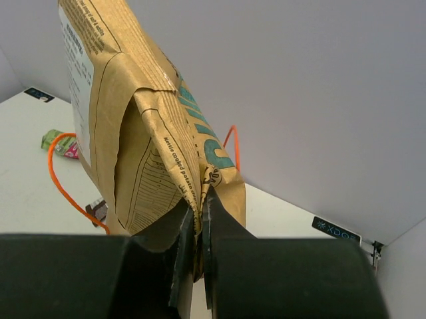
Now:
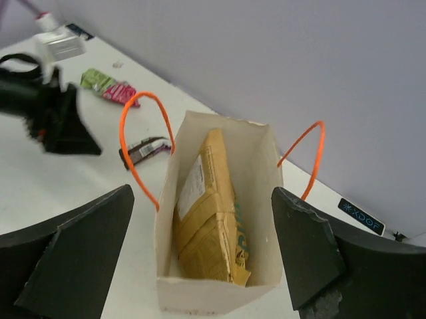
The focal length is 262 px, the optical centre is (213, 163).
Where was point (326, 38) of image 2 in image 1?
[260, 73]
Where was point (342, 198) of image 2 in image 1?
[315, 216]
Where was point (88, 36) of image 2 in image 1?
[48, 98]
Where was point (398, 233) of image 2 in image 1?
[376, 242]
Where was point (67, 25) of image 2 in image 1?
[26, 90]
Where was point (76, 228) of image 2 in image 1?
on the gripper
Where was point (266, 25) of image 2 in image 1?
[206, 68]
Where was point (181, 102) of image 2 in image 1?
hidden
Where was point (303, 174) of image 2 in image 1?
[273, 199]
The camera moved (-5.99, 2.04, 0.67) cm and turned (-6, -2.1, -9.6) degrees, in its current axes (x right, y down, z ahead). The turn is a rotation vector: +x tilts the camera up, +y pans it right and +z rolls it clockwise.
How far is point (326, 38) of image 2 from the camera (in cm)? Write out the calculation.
In image 1: (260, 73)
Lens distortion: small
With the camera's turn undone = (260, 73) rotated by (6, 2.1, 9.6) degrees = (290, 51)
Disparity in x = 290 − 326 = -36 px
Pixels from centre = 290 − 213 = 77 px
Depth = (focal length × move right − pixels from centre × move ahead) ÷ disparity = (262 × (-5.99) − 77 × 0.67) ÷ (-36) = (-1569.38 − 51.59) ÷ (-36) = -1620.97 ÷ (-36) = 45.0 cm
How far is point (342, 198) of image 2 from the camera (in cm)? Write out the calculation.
In image 1: (315, 216)
Lens distortion: small
With the camera's turn undone = (315, 216) rotated by (6, 2.1, 9.6) degrees = (316, 205)
Disparity in x = 316 − 342 = -26 px
Pixels from centre = 316 − 213 = 103 px
Depth = (focal length × move right − pixels from centre × move ahead) ÷ disparity = (262 × (-5.99) − 103 × 0.67) ÷ (-26) = (-1569.38 − 69.01) ÷ (-26) = -1638.39 ÷ (-26) = 63.0 cm
